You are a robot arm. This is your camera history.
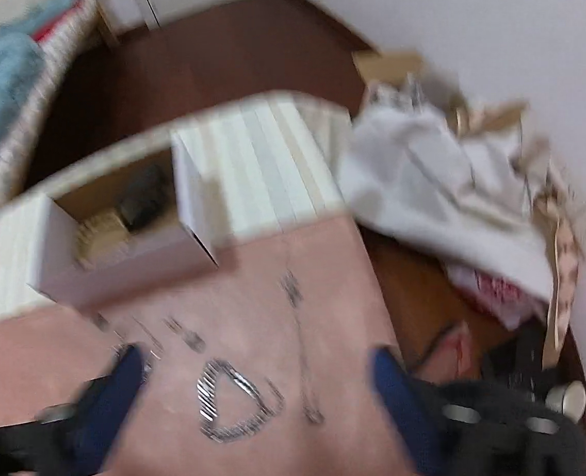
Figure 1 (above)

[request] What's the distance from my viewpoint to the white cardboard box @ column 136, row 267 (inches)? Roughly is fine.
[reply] 10 inches.
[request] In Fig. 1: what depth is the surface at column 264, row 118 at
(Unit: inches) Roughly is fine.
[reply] 16 inches.
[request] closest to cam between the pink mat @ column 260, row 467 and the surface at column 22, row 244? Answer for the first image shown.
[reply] The pink mat @ column 260, row 467.
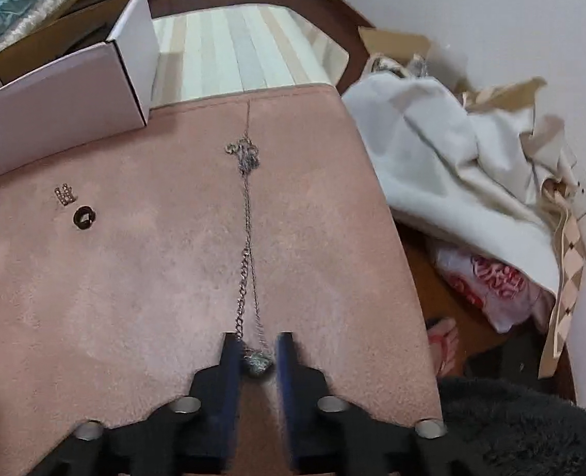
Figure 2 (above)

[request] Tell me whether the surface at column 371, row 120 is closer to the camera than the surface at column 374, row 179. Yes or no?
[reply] No.
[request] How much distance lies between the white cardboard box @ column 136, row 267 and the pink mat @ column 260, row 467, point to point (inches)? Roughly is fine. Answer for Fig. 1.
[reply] 8 inches.
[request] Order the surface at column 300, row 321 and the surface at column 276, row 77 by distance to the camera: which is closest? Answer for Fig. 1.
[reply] The surface at column 300, row 321.
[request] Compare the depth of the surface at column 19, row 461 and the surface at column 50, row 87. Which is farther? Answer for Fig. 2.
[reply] The surface at column 50, row 87.
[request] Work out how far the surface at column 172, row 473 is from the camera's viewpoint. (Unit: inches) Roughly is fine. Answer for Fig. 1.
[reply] 8 inches.
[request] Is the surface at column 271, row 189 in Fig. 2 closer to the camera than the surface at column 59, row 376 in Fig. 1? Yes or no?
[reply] Yes.
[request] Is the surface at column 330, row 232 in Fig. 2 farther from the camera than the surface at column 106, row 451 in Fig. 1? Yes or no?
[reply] Yes.
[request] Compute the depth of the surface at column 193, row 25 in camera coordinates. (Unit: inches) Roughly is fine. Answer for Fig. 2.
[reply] 11 inches.
